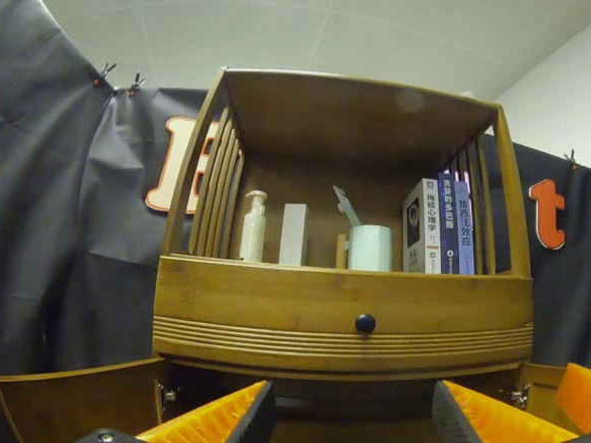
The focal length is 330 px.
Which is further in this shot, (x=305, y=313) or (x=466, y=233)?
(x=466, y=233)

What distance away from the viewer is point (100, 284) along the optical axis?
0.69 m

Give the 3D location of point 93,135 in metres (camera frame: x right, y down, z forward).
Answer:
(-0.621, -0.291, 0.801)

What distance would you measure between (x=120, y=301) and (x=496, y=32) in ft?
8.52

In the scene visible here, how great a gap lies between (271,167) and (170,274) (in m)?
0.52

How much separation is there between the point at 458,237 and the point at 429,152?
283mm

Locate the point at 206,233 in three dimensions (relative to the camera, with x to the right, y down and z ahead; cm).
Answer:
(-17.6, 2.4, 62.0)

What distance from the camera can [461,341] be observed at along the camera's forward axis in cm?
35.0

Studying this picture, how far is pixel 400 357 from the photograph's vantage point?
34.7cm

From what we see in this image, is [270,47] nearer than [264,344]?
No

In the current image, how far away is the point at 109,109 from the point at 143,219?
17.77 inches

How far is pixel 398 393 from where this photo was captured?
0.64m

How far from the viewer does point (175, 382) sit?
1.256ft

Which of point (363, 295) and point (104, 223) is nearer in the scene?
point (363, 295)

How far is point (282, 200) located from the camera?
0.81 metres

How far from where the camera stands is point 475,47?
5.664ft

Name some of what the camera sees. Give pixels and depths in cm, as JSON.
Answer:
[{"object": "pale cup", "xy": [371, 248], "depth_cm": 55.1}, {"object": "pump bottle", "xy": [253, 225], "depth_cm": 68.3}, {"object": "wooden shoe cabinet", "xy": [341, 324], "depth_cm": 36.4}]

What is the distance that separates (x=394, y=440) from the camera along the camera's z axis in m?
0.47
